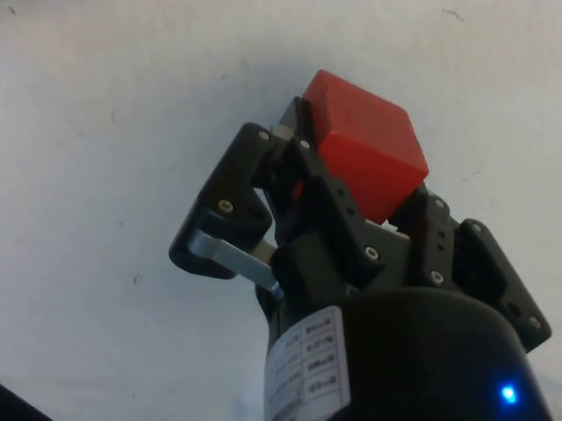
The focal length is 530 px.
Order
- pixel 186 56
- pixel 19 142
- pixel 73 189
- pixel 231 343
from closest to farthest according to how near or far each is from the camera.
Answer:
pixel 186 56, pixel 19 142, pixel 73 189, pixel 231 343

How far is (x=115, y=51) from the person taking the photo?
33.2 cm

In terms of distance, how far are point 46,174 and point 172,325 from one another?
0.671 ft

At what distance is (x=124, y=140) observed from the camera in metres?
0.378

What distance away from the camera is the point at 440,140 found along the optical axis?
38.7cm

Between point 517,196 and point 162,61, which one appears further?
point 517,196

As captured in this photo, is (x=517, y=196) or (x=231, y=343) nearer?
(x=517, y=196)

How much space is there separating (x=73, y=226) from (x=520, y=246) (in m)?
0.376

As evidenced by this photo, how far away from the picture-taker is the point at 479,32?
13.09 inches

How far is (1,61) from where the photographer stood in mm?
334

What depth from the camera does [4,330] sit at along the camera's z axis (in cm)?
52.9

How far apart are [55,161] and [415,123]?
0.259 meters

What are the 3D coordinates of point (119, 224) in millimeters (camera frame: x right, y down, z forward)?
(-132, 4, 434)

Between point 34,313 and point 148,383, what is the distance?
0.522 ft

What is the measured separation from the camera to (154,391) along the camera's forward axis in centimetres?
61.8

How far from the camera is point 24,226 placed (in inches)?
17.03

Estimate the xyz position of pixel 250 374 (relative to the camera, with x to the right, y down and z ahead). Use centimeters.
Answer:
(-3.6, 17.3, 59.8)

